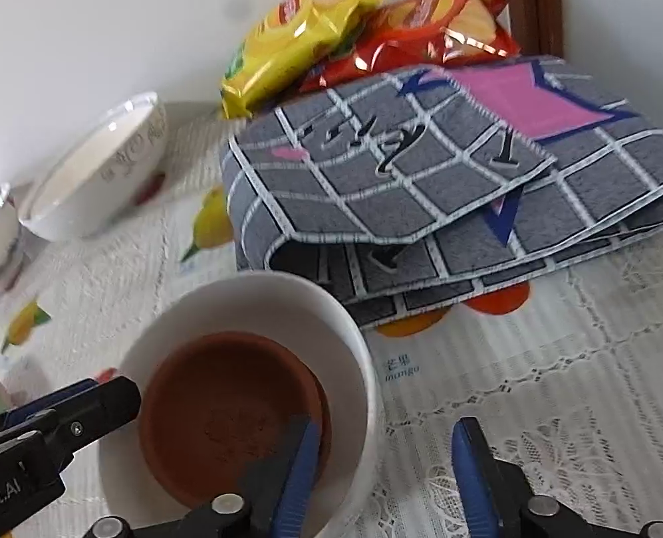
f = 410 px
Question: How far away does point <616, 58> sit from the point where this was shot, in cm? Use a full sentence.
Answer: The photo places point <616, 58> at a depth of 32.5 centimetres.

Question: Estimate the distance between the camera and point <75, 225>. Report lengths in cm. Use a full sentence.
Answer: Point <75, 225> has a depth from the camera of 33.8 centimetres.

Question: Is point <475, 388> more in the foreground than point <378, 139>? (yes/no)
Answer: Yes

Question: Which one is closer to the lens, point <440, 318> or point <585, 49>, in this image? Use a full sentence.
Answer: Of point <440, 318> and point <585, 49>, nearest the camera position is point <440, 318>.

